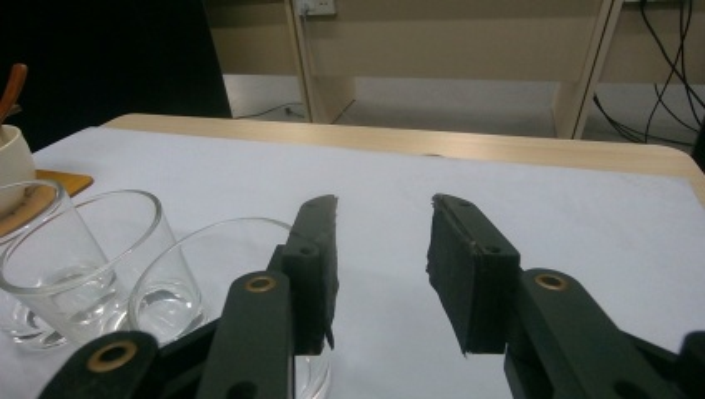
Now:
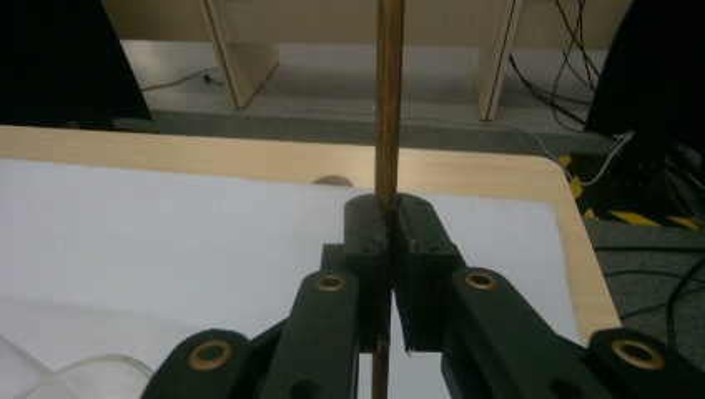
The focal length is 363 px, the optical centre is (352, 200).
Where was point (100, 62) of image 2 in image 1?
[203, 87]
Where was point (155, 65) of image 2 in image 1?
[243, 100]
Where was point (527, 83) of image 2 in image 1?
[614, 123]
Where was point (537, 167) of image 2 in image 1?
[659, 153]
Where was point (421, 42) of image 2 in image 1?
[498, 77]
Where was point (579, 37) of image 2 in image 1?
[680, 68]
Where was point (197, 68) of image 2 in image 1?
[279, 103]
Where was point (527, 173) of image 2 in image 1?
[647, 158]
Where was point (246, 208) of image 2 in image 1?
[349, 170]
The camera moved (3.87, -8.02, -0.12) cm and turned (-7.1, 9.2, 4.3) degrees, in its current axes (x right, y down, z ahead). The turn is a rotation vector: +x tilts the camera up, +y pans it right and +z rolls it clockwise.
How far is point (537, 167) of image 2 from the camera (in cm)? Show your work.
Match in image 1: (659, 153)
Lens distortion: small
Corrected for the turn = (659, 153) rotated by (7.1, -9.2, -4.3) degrees = (571, 95)
Shift in y = 95 - 167 = -72 px
Pixels from centre = 95 - 200 = -105 px
Depth = (focal length × move down - pixels from centre × move ahead) / shift = (363 × (-8.02) - (-105) × (-0.12)) / (-72) = (-2911.26 - 12.6) / (-72) = -2923.86 / (-72) = 40.6 cm
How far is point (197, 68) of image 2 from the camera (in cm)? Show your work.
Match in image 1: (279, 103)
Lens distortion: small
Corrected for the turn = (279, 103) rotated by (7.1, -9.2, -4.3) degrees = (201, 55)
Shift in y = 55 - 68 = -13 px
Pixels from centre = 55 - 200 = -145 px
Depth = (focal length × move down - pixels from centre × move ahead) / shift = (363 × (-8.02) - (-145) × (-0.12)) / (-13) = (-2911.26 - 17.4) / (-13) = -2928.66 / (-13) = 225.3 cm
